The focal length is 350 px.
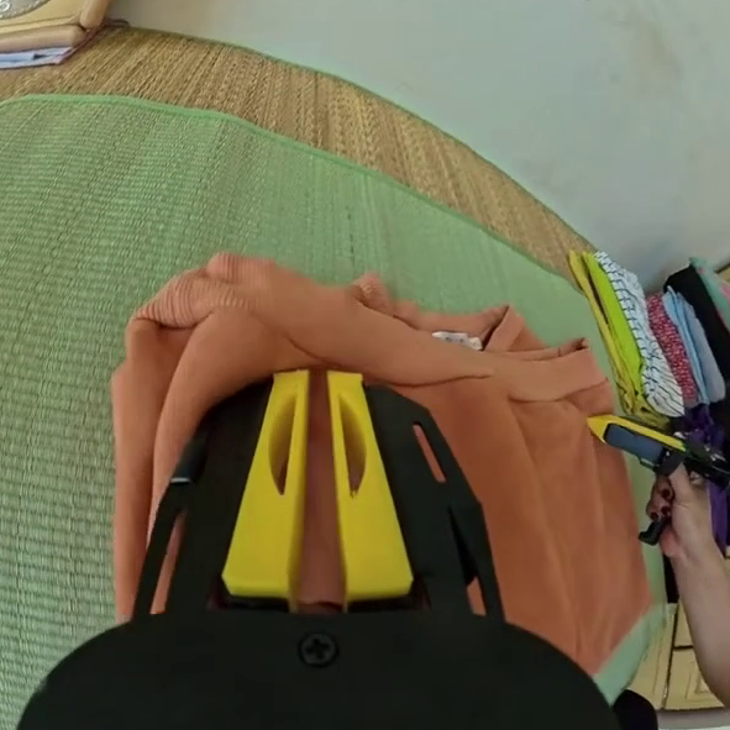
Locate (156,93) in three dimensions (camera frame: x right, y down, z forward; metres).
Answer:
(-0.226, -0.322, 0.281)

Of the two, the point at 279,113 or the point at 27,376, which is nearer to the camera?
the point at 27,376

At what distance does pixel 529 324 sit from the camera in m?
0.47

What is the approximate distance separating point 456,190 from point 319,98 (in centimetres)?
25.4

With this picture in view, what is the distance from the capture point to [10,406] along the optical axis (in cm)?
13.3

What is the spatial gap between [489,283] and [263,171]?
1.022ft

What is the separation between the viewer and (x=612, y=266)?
0.70 meters

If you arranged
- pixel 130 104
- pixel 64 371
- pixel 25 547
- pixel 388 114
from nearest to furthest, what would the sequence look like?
pixel 25 547 → pixel 64 371 → pixel 130 104 → pixel 388 114

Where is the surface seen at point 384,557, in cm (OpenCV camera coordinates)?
(0.5, 4.0, 6.6)

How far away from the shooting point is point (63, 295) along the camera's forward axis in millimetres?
172

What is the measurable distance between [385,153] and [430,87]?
22.8 cm

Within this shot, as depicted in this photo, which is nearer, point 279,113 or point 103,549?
point 103,549

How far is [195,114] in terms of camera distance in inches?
11.46

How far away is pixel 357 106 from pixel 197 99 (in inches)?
10.27

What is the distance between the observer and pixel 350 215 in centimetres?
34.6

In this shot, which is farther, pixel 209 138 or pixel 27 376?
pixel 209 138

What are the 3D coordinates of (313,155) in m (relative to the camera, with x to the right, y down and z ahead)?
(-0.053, -0.243, 0.357)

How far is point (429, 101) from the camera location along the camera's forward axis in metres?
0.54

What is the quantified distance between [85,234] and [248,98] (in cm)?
29.4

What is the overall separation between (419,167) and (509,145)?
324 mm

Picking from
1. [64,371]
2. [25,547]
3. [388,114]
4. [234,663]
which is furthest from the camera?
[388,114]

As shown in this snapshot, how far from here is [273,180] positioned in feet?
1.01

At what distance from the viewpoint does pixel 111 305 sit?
0.618 feet
